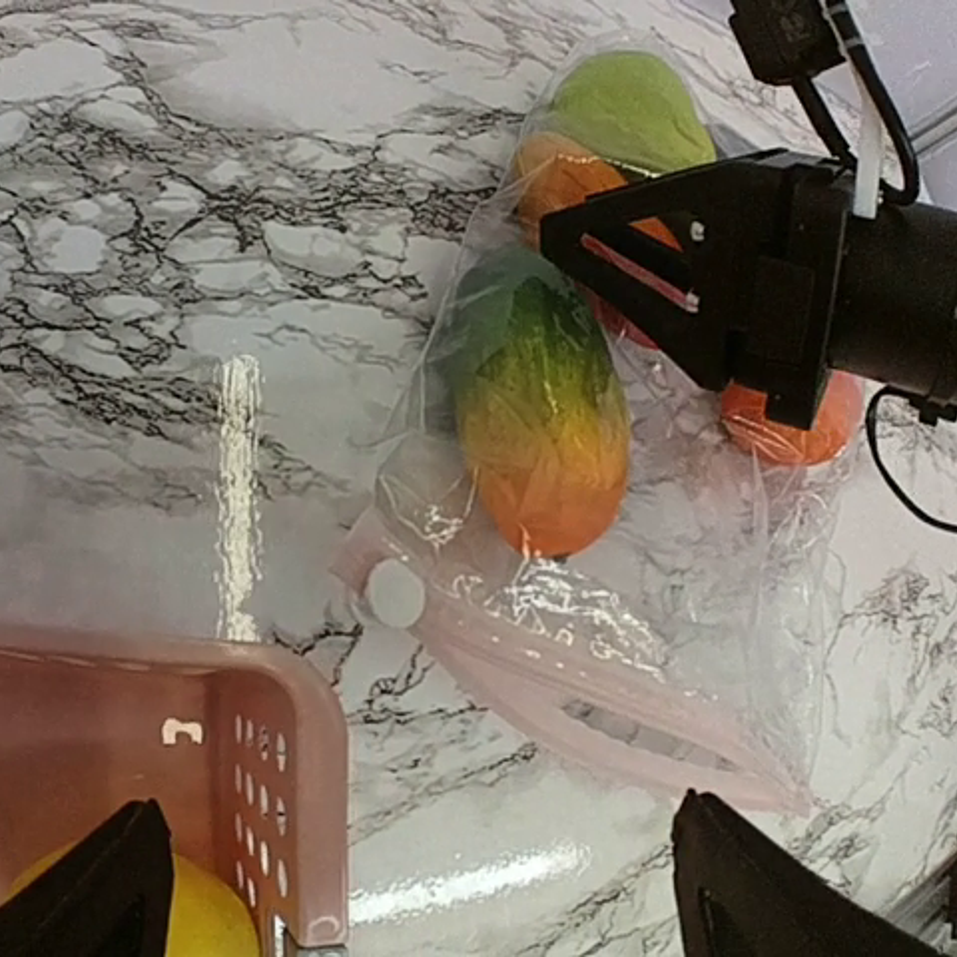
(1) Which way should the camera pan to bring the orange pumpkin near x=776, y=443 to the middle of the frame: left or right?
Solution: Right
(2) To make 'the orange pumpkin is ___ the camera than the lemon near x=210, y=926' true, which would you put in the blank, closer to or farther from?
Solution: Farther from
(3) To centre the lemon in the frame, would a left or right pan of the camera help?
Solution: Left
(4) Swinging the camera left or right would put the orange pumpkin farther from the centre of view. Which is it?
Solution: Left
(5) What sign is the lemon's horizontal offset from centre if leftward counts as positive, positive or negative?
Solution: Positive
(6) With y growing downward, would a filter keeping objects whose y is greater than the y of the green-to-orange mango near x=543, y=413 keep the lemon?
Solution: Yes
